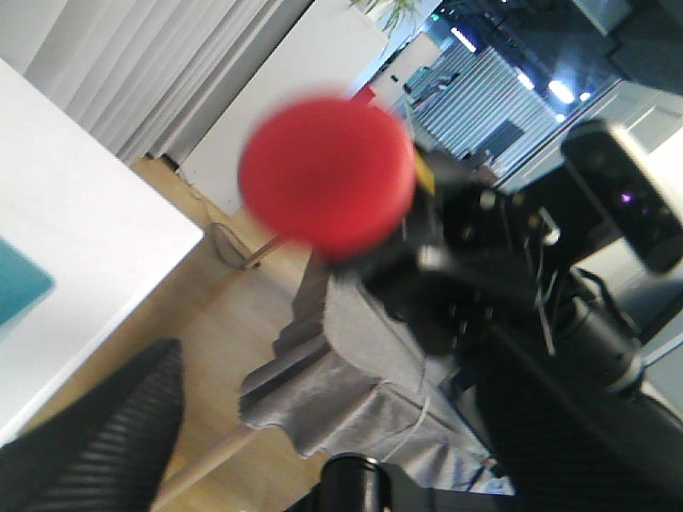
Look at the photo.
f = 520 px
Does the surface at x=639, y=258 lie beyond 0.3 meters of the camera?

no

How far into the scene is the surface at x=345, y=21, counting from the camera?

2.250 meters

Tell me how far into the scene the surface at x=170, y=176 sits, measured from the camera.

2.557 meters

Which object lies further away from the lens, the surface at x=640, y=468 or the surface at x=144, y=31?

the surface at x=144, y=31

